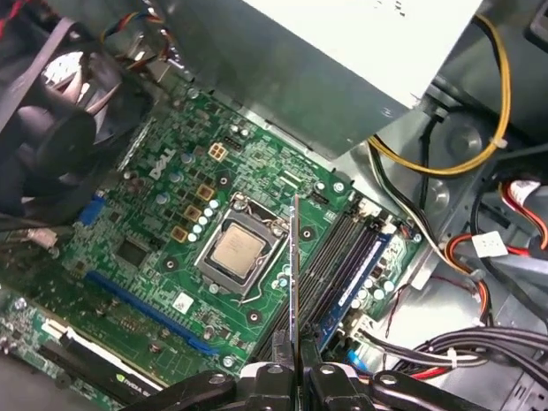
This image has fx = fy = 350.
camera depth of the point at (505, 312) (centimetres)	23
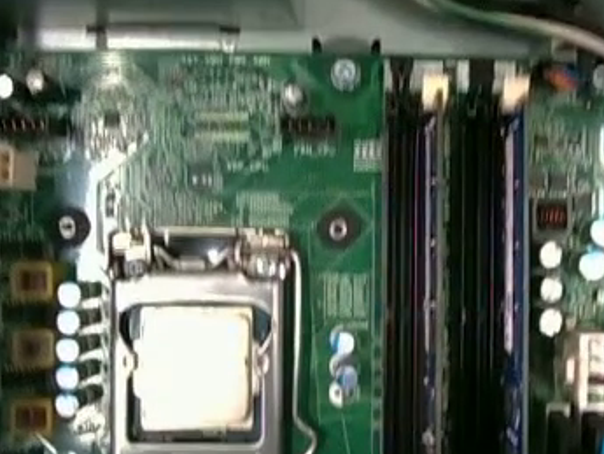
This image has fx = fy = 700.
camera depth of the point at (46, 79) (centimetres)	20
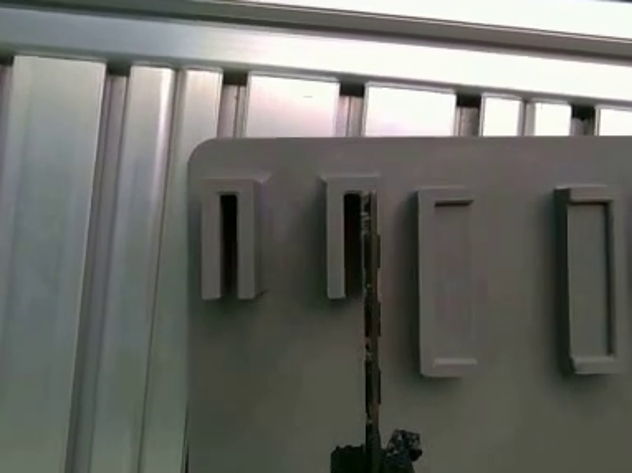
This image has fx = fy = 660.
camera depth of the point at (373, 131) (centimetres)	22
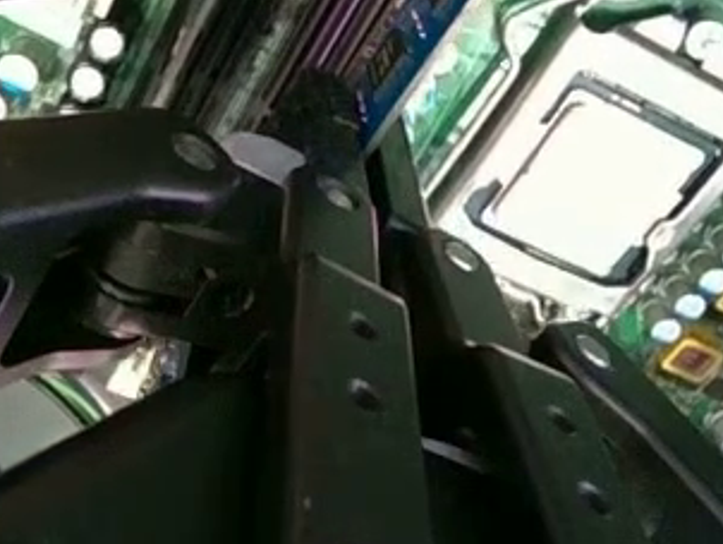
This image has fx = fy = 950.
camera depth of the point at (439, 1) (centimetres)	15
